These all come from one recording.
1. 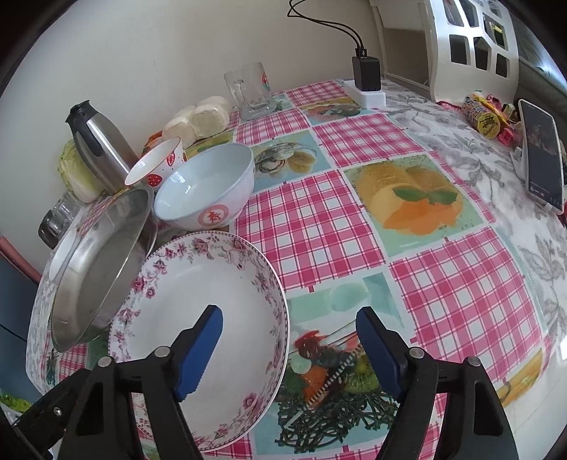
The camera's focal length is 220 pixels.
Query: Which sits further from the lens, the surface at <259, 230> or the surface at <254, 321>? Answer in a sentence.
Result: Seen from the camera, of the surface at <254, 321> and the surface at <259, 230> the further one is the surface at <259, 230>.
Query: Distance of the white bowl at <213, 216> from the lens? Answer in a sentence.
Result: The distance from the camera to the white bowl at <213, 216> is 17.0 cm.
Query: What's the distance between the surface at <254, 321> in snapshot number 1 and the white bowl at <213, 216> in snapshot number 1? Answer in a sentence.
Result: The surface at <254, 321> in snapshot number 1 and the white bowl at <213, 216> in snapshot number 1 sit about 9.0 cm from each other.
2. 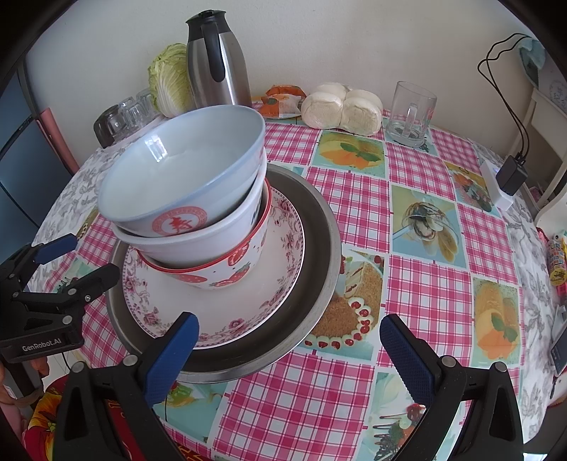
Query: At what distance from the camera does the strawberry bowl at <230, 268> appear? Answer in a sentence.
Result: The distance between the lens and the strawberry bowl at <230, 268> is 14.1 cm.
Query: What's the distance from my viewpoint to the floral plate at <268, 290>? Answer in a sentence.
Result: Measured from the camera, the floral plate at <268, 290> is 17.7 cm away.
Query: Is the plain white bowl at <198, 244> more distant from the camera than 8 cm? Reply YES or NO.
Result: YES.
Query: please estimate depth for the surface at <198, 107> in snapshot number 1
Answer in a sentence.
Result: The distance from the camera to the surface at <198, 107> in snapshot number 1 is 33.7 cm.
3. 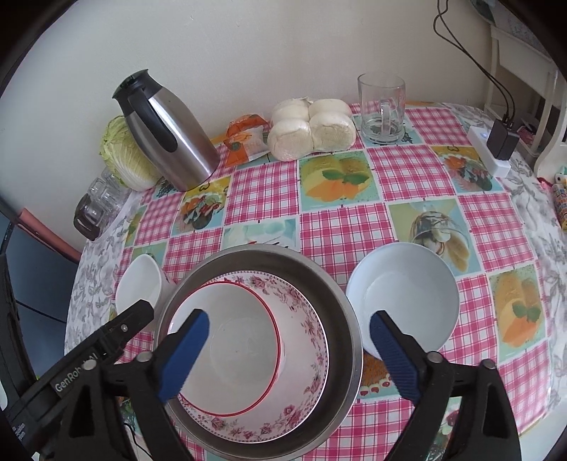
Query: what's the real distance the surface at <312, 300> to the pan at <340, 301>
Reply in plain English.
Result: Straight-line distance, the surface at <312, 300> to the pan at <340, 301>: 2.7 cm.
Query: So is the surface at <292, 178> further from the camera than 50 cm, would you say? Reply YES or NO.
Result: NO.
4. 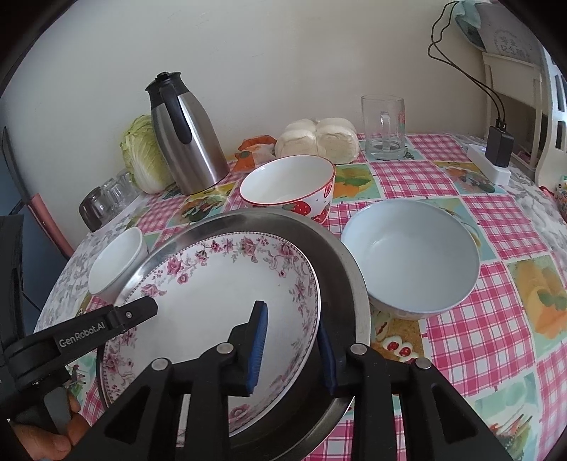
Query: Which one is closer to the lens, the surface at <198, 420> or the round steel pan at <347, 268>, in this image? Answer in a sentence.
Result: Of the surface at <198, 420> and the round steel pan at <347, 268>, the one in front from the camera's view is the surface at <198, 420>.
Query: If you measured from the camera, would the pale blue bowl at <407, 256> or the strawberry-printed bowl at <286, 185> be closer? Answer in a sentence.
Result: In this photo, of the pale blue bowl at <407, 256> and the strawberry-printed bowl at <286, 185>, the one closer to the camera is the pale blue bowl.
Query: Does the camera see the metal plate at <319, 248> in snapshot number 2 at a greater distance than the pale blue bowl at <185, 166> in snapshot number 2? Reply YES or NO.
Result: YES.
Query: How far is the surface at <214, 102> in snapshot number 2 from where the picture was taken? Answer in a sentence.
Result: The range from the camera to the surface at <214, 102> in snapshot number 2 is 35.3 cm.
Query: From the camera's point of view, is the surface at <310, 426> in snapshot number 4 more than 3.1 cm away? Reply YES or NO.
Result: YES.
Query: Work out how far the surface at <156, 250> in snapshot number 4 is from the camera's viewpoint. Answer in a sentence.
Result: By my estimate, the surface at <156, 250> in snapshot number 4 is 21.1 cm from the camera.
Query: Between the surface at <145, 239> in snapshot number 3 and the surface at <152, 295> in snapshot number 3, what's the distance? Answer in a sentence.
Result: The segment joining the surface at <145, 239> in snapshot number 3 and the surface at <152, 295> in snapshot number 3 has a length of 14.0 cm.
